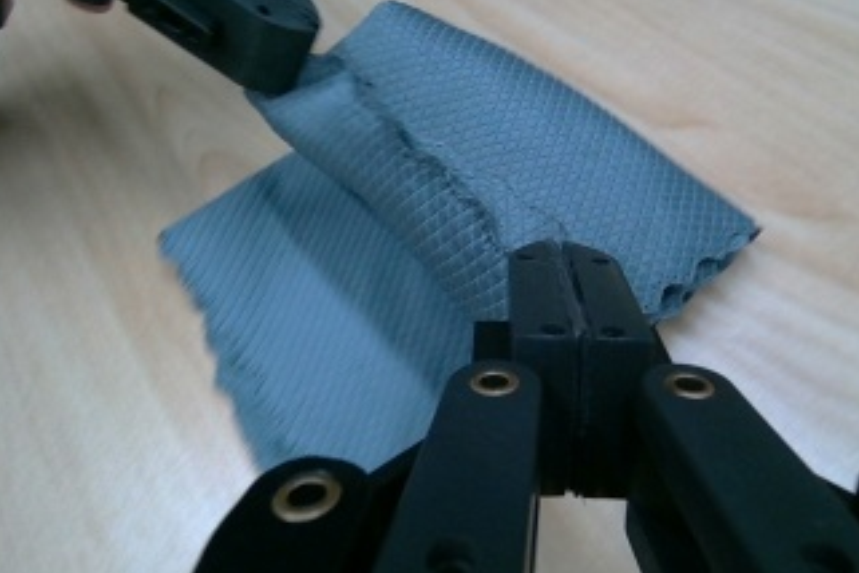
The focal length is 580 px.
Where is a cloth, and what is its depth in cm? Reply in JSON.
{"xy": [458, 161], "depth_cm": 13.4}
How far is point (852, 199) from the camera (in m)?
0.166
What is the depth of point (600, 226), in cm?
13.2
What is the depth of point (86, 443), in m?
0.143
